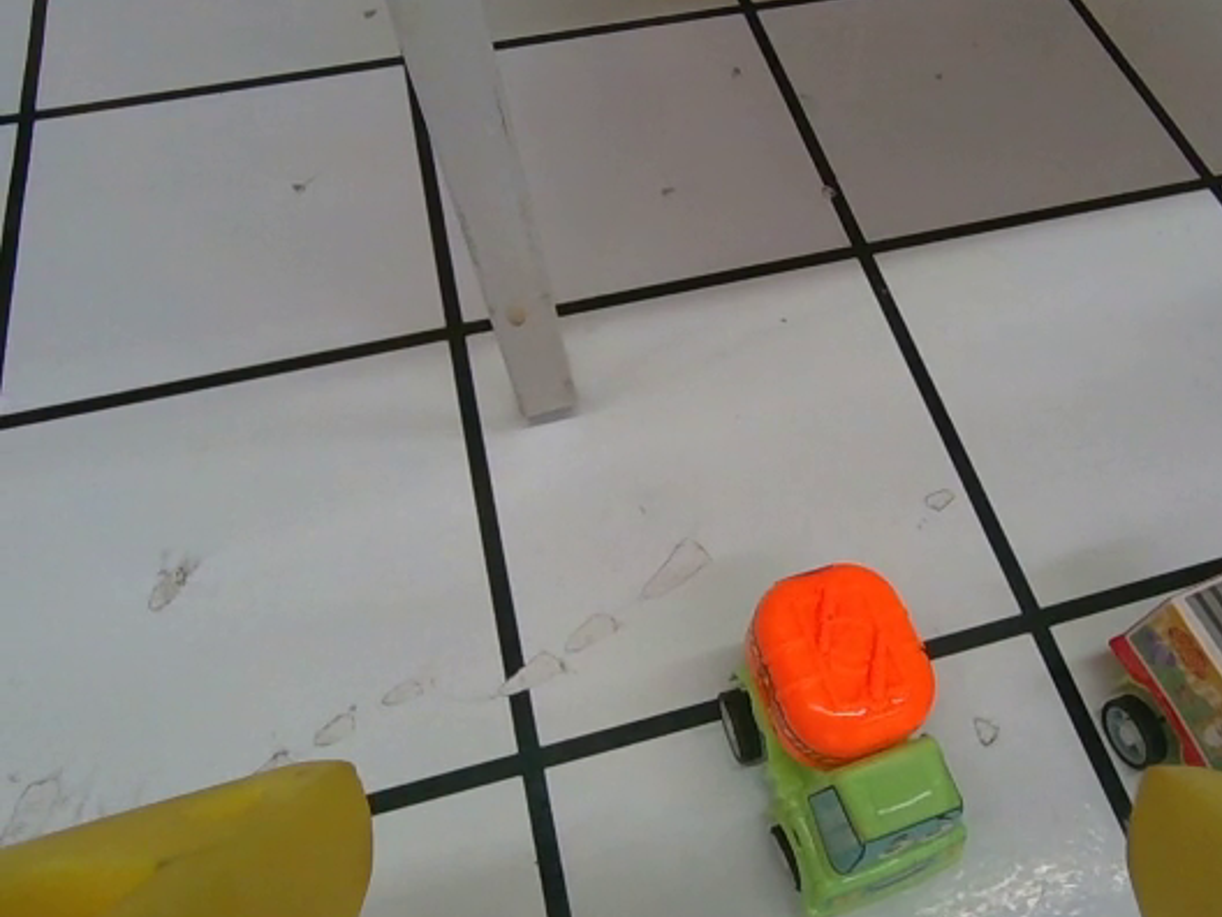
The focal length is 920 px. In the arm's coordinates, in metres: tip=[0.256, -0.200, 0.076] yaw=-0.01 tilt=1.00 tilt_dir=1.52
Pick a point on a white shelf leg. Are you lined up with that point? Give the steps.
White shelf leg: pixel (475, 149)
Spot straight below the gripper: (722, 891)
Offset right in the image ≈ -0.040 m
Offset up in the image ≈ 0.094 m
Image right, in the arm's axes = (cos(yaw), sin(yaw)) = (cos(-0.01), sin(-0.01)) = (1.000, -0.010)
Image up, in the arm's axes = (-sin(yaw), cos(yaw)) = (0.010, 1.000)
Move = offset right * image right + offset up * image up = -0.040 * (1.000, -0.010) + 0.094 * (0.010, 1.000) = (-0.039, 0.094) m
Goal = tip + move = (0.256, -0.200) + (-0.039, 0.094) = (0.217, -0.106) m
Length of the move = sqrt((-0.039)^2 + 0.094^2) = 0.102 m
Lined up (within 0.02 m)? 0.102 >= 0.02, so no
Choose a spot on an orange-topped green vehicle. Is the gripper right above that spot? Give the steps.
Orange-topped green vehicle: pixel (845, 725)
Spot straight below the gripper: (722, 891)
Offset right in the image ≈ 0.018 m
Offset up in the image ≈ 0.019 m
Image right, in the arm's axes = (cos(yaw), sin(yaw)) = (cos(-0.01), sin(-0.01)) = (1.000, -0.010)
Image up, in the arm's axes = (-sin(yaw), cos(yaw)) = (0.010, 1.000)
Move = offset right * image right + offset up * image up = 0.018 * (1.000, -0.010) + 0.019 * (0.010, 1.000) = (0.018, 0.019) m
Goal = tip + move = (0.256, -0.200) + (0.018, 0.019) = (0.274, -0.181) m
Length of the move = sqrt(0.018^2 + 0.019^2) = 0.026 m
Lined up (within 0.02 m)? 0.026 >= 0.02, so no
